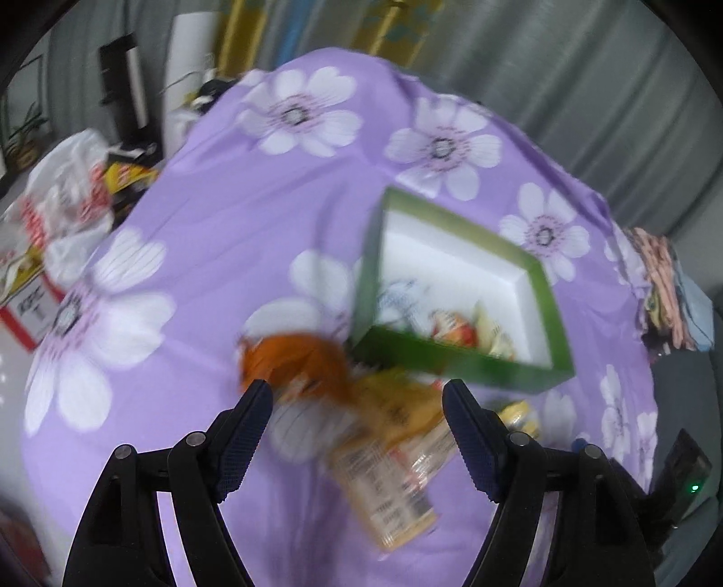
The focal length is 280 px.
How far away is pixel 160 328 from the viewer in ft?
0.650

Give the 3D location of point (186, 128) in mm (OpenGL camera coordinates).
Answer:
(-327, 341, -369)

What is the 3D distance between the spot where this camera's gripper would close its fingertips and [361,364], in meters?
0.129

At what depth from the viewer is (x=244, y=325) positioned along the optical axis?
23.4 cm

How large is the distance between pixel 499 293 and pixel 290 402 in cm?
34.3

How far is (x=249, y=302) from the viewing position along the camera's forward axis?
246 mm

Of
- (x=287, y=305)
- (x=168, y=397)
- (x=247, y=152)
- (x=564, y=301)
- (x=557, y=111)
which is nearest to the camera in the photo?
(x=168, y=397)

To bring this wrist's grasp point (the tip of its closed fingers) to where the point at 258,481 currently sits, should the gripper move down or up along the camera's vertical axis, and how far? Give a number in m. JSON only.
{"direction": "down", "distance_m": 0.094}

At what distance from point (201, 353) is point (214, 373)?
0.021 m

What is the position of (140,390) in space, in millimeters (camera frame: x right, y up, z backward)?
(-176, -66, -166)

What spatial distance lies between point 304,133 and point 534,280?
474 millimetres

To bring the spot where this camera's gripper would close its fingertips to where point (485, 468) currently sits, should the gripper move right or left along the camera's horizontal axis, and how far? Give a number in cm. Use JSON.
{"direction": "right", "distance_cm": 3.8}

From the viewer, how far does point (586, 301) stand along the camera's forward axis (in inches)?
19.46

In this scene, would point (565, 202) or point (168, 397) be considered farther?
point (565, 202)

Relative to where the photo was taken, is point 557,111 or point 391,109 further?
point 557,111

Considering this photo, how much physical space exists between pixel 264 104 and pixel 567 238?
69.3 centimetres

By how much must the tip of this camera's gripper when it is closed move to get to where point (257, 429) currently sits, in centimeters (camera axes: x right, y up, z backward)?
(-3.7, -1.0, 4.0)

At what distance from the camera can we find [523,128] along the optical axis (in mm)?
685

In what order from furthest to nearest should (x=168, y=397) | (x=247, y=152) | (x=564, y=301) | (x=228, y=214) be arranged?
(x=564, y=301) > (x=247, y=152) > (x=228, y=214) > (x=168, y=397)

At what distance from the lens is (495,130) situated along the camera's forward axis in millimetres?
424

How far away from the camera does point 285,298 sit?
26.2 cm

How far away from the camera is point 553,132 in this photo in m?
0.675

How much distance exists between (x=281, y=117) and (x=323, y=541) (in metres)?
0.610

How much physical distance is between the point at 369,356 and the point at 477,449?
0.580 feet

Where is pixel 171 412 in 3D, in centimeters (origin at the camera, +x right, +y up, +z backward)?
(-14.6, -8.1, -17.0)

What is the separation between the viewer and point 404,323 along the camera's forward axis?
251 mm

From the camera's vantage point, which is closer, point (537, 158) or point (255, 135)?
point (255, 135)
